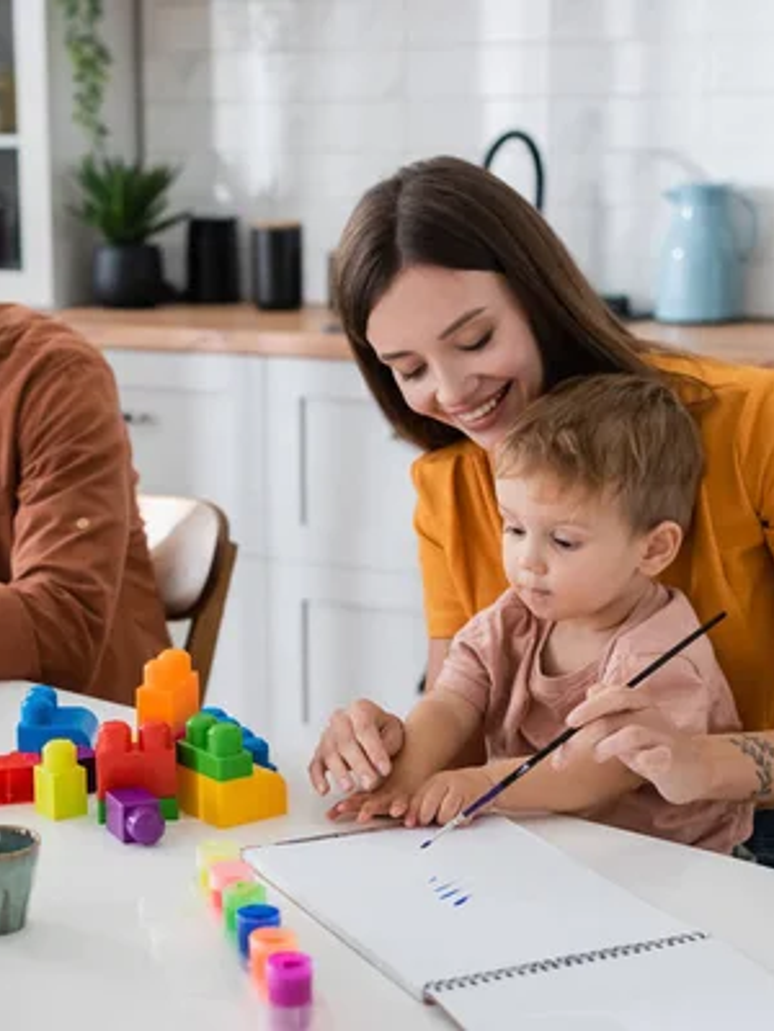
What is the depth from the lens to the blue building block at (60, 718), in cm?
176.1
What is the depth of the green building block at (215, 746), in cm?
160.9
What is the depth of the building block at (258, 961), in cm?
127.6
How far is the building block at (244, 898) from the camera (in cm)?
136.4
